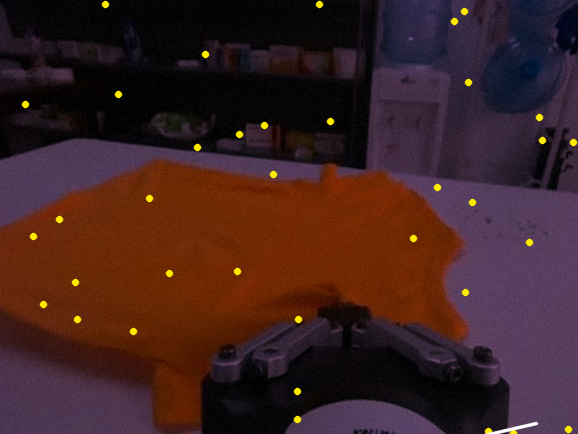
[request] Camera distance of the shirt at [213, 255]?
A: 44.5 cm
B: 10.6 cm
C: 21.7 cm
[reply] A
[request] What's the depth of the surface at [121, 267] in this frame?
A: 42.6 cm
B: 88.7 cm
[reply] A
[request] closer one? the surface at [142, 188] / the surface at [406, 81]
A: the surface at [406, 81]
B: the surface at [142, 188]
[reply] B
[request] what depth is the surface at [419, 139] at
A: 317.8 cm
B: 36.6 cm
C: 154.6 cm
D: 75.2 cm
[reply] C
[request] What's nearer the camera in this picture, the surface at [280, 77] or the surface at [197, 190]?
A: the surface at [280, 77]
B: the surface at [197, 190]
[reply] B
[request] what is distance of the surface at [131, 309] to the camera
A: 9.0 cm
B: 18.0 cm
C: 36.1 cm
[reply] C
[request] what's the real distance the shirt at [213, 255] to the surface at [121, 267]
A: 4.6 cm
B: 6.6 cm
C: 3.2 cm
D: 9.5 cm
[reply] D
